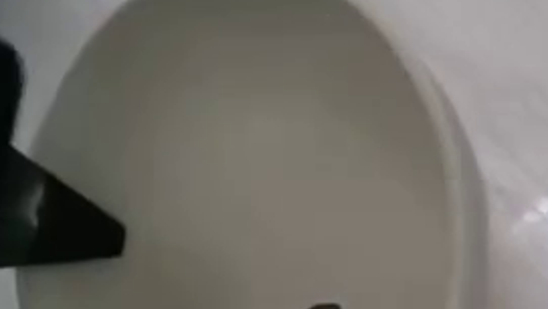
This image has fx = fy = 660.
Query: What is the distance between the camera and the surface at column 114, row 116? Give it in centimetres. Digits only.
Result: 24.2
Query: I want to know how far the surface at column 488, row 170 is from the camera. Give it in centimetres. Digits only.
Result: 30.9
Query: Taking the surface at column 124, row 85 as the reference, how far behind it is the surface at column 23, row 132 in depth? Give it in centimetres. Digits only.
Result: 19.3
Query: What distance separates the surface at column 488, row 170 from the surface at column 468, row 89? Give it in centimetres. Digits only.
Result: 4.4
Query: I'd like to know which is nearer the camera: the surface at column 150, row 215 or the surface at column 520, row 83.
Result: surface at column 150, row 215
